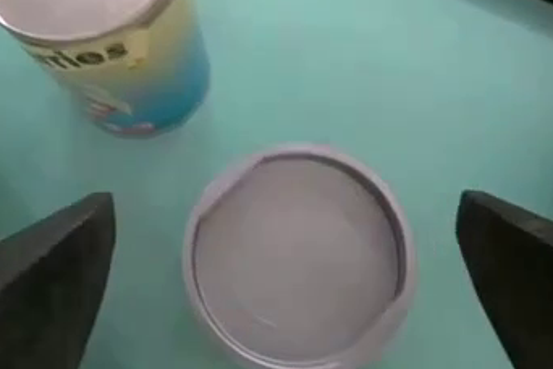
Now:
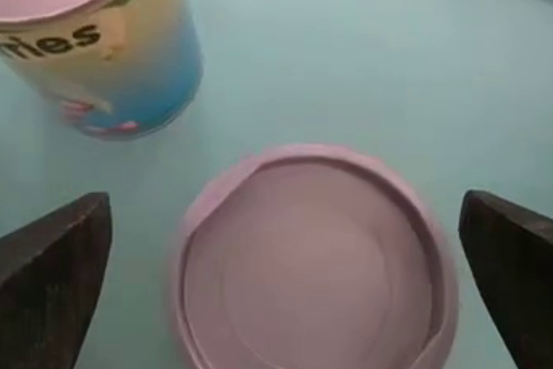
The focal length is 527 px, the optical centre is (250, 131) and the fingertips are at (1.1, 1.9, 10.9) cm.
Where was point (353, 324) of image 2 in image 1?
[332, 290]
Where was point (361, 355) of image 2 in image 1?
[338, 315]
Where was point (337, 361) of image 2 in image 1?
[319, 321]
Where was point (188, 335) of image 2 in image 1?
[199, 297]
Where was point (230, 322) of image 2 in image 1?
[233, 289]
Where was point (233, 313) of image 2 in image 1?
[236, 281]
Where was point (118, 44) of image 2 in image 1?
[141, 57]
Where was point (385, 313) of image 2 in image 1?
[359, 284]
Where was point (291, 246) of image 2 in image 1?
[284, 227]
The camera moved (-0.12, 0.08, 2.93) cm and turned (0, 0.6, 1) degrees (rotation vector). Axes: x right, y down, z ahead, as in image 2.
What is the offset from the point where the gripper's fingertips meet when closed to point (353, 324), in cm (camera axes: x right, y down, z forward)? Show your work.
Same point in image 1: (332, 290)
Lens distortion: small
Corrected for the turn = (332, 290) rotated by (0, -0.6, -1) degrees = (329, 288)
Shift in y = 288 − 324 = -36 px
Pixels from centre = 288 − 131 = 157 px
Depth = (focal length × move down − pixels from centre × move ahead) ÷ shift = (527 × 0.08 − 157 × 2.93) ÷ (-36) = (42.16 − 460.01) ÷ (-36) = -417.85 ÷ (-36) = 11.6 cm
Right of the camera = (x − centre x) × depth ÷ focal length = (353 − 250) × 11.6 ÷ 527 = 2.3 cm
Down from the camera = (y − centre y) × depth ÷ focal length = (324 − 131) × 11.6 ÷ 527 = 4.2 cm
From the fingertips = (right, down, depth) − fingertips = (2.3, 4.2, 11.6) − (1.1, 1.9, 10.9) = (1.2, 2.3, 0.7) cm
Between the fingers? no
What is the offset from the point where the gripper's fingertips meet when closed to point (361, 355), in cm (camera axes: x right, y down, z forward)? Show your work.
Same point in image 1: (338, 315)
Lens distortion: small
Corrected for the turn = (338, 315) rotated by (0, -0.6, -1) degrees = (336, 313)
Shift in y = 313 − 355 = -42 px
Pixels from centre = 313 − 131 = 182 px
Depth = (focal length × move down − pixels from centre × move ahead) ÷ shift = (527 × 0.08 − 182 × 2.93) ÷ (-42) = (42.16 − 533.26) ÷ (-42) = -491.1 ÷ (-42) = 11.7 cm
Right of the camera = (x − centre x) × depth ÷ focal length = (361 − 250) × 11.7 ÷ 527 = 2.5 cm
Down from the camera = (y − centre y) × depth ÷ focal length = (355 − 131) × 11.7 ÷ 527 = 5.0 cm
From the fingertips = (right, down, depth) − fingertips = (2.5, 5.0, 11.7) − (1.1, 1.9, 10.9) = (1.4, 3.1, 0.8) cm
Between the fingers? no
